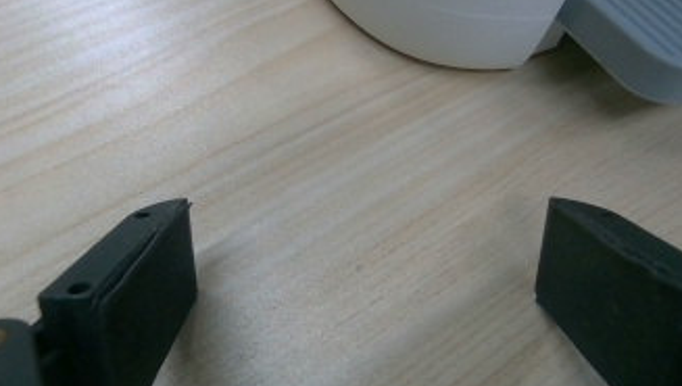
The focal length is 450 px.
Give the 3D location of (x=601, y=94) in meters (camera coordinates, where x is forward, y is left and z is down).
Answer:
(0.141, -0.081, -0.030)

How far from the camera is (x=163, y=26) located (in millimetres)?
147

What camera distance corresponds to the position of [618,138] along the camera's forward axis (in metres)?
0.133

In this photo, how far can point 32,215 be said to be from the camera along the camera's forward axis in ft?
0.370

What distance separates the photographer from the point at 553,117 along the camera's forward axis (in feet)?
0.446

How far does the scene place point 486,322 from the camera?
0.105 metres

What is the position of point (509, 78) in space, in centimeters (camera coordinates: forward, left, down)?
(14.3, -5.3, -3.6)

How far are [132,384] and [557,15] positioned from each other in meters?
0.128

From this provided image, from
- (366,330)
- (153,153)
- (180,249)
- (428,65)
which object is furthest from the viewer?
(428,65)

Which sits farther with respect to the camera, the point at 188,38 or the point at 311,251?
the point at 188,38

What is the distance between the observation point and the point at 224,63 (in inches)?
5.54

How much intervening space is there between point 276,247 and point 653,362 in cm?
7.7

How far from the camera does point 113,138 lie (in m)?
0.125

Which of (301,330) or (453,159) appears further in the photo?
(453,159)

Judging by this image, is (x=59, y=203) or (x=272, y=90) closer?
(x=59, y=203)

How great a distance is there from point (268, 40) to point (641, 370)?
12.9 cm

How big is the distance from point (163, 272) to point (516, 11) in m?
0.106

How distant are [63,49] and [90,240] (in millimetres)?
70

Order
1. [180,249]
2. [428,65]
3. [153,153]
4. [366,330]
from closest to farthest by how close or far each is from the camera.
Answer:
[180,249] → [366,330] → [153,153] → [428,65]

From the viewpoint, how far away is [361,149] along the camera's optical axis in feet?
0.418

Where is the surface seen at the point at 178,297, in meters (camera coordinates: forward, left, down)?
(0.083, 0.030, 0.019)

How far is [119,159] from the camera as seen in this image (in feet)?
0.400

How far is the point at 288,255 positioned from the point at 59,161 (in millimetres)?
69
